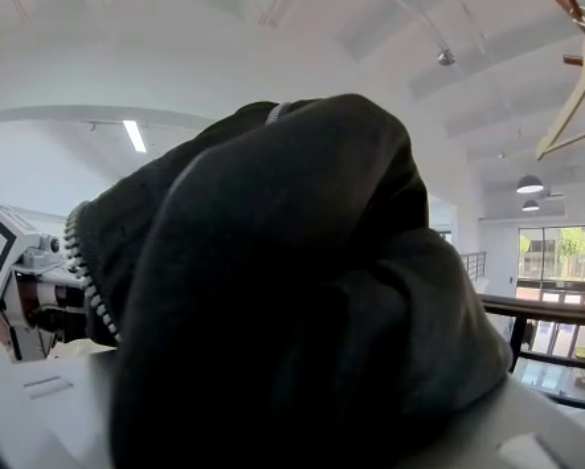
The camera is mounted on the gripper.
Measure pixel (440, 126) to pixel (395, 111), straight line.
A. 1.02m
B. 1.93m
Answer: B.
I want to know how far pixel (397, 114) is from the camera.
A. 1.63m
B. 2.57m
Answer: B.
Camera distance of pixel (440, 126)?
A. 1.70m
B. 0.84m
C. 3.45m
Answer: C.
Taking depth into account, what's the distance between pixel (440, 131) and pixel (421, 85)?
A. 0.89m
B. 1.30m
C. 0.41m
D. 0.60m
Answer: B.
